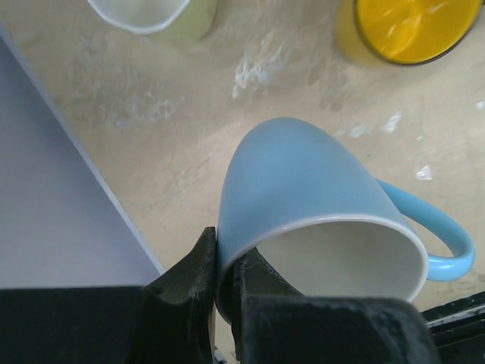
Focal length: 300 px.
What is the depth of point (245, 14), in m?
0.289
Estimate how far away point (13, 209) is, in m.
0.276
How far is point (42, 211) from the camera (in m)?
0.300
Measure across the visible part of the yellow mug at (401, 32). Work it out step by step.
Physical span ≈ 10.3 cm
Endpoints: (336, 32), (467, 32)
Span in pixels = 467 − 336 = 131 px
